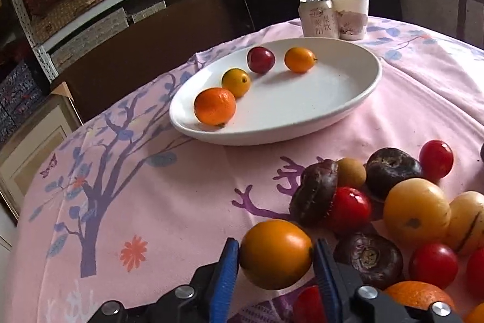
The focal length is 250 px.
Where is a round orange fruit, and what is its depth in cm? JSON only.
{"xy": [276, 254], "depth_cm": 11.1}
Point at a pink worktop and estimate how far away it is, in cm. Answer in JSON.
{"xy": [148, 200], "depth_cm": 21.9}
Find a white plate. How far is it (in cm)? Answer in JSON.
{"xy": [335, 94], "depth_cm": 26.0}
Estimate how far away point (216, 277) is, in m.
0.088
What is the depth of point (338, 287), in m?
0.081
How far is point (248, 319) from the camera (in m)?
0.134
